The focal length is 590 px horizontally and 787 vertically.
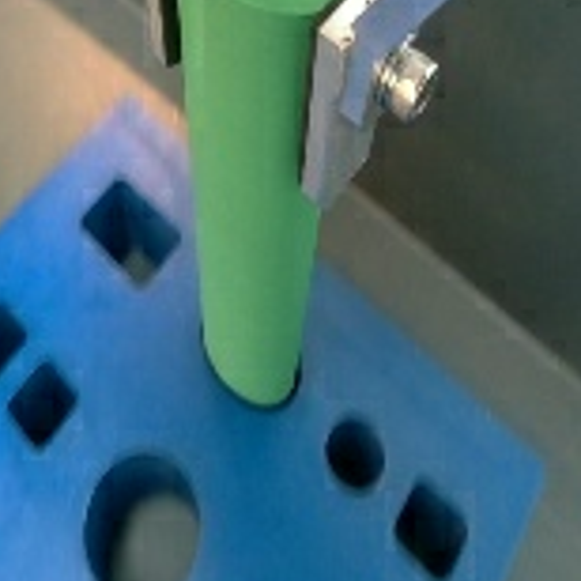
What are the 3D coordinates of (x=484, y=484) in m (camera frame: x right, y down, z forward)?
(0.073, 0.055, 0.237)

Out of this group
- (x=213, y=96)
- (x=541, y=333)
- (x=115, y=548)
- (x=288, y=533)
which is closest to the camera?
(x=213, y=96)

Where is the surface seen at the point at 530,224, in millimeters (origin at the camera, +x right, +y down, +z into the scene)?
(114, -24, 295)

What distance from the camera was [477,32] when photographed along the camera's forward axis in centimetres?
26.9

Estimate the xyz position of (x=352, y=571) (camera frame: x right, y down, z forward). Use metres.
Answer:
(0.022, 0.075, 0.222)

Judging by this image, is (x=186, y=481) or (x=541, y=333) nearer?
(x=186, y=481)

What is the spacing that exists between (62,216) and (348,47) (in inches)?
7.87

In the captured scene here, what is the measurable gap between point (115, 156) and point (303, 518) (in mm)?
155

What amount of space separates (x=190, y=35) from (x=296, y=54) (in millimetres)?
24

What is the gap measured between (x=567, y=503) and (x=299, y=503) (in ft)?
0.453

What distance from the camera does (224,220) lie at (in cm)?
15.2

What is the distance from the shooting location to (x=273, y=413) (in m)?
0.241

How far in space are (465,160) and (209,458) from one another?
16.9 cm

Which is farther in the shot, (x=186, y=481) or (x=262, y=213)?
(x=186, y=481)

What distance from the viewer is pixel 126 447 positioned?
0.755ft

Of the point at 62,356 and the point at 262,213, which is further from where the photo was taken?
the point at 62,356

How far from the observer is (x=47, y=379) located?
0.246 meters

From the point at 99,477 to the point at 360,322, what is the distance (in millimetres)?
117

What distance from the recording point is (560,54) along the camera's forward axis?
25.4cm

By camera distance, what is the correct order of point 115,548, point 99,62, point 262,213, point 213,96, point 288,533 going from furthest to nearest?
1. point 99,62
2. point 115,548
3. point 288,533
4. point 262,213
5. point 213,96

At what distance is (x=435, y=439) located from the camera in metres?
0.243

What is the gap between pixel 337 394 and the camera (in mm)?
246

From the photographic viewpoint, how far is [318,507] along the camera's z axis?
0.229 meters
